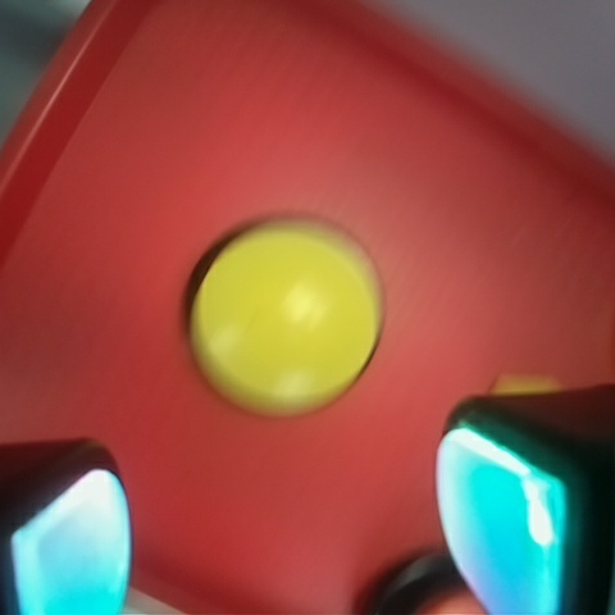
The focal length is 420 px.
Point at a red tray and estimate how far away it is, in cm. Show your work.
Position in the image: (182, 121)
Endpoints: (136, 581), (481, 81)
Span in the image = √((481 - 136)² + (581 - 81)²) = 607 px
True span ≈ 30.4 cm
Depth = focal length × true span / span in the image = 420 × 30.4 / 607 = 21.0 cm
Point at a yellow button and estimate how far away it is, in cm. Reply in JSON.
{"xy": [285, 323], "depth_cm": 16.7}
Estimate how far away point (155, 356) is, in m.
0.20
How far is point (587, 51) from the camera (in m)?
0.21
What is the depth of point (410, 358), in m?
0.21
